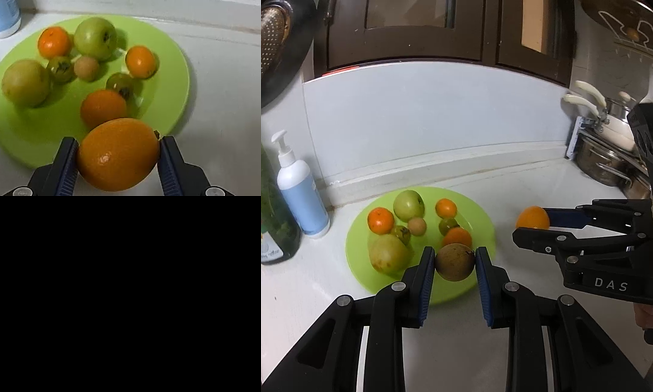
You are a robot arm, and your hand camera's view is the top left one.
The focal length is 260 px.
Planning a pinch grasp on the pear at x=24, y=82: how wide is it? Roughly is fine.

5 centimeters

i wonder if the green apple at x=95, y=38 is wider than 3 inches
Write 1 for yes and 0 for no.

0

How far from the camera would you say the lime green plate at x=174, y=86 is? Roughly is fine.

25 centimeters

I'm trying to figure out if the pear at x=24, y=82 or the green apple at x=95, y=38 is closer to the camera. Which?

The pear

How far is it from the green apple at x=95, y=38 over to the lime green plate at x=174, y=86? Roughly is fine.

10 centimeters

